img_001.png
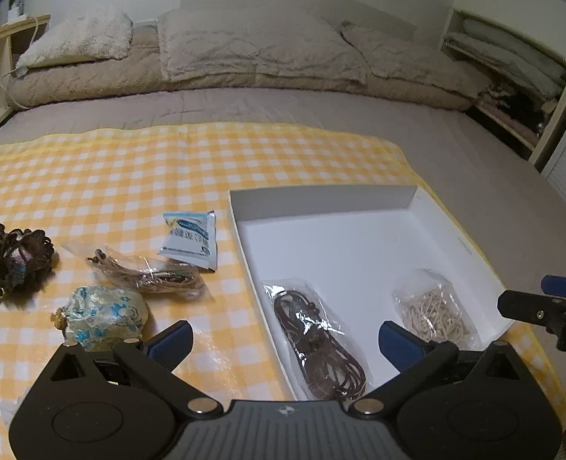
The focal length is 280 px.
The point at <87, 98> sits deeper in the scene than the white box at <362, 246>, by 9.4 in.
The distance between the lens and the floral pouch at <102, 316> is 7.0 in.
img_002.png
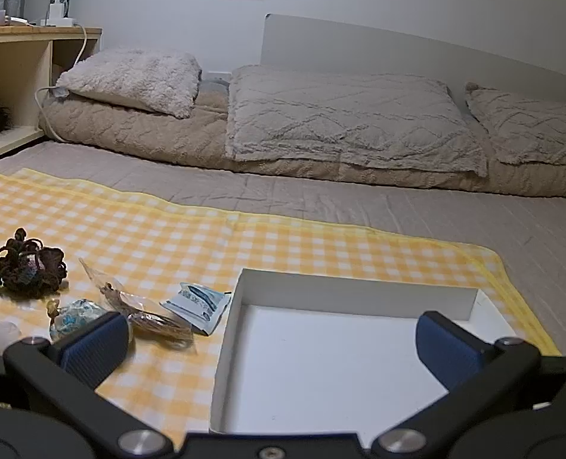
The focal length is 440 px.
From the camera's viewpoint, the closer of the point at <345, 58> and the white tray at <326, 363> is the white tray at <326, 363>.
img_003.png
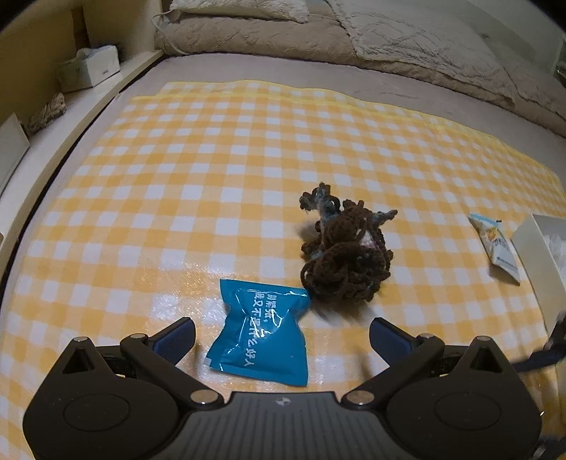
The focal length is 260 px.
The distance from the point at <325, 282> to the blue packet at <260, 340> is 2.1 in.
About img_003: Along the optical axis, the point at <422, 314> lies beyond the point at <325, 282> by 1.3 in.
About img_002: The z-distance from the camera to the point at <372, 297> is 21.7 in.
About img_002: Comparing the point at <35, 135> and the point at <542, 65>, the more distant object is the point at <542, 65>.
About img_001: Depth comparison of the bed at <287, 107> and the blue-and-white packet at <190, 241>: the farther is the bed.
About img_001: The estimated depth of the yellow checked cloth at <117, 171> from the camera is 15.9 in.
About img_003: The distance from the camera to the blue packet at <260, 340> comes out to 6.1 in.
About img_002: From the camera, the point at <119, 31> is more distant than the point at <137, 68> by 9.4 in.
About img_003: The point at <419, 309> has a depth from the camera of 8.0 in.
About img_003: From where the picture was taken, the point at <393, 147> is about 13.4 in away.
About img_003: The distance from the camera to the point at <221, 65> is 18.4 in.
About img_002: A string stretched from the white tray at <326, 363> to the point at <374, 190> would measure 26.9 in.
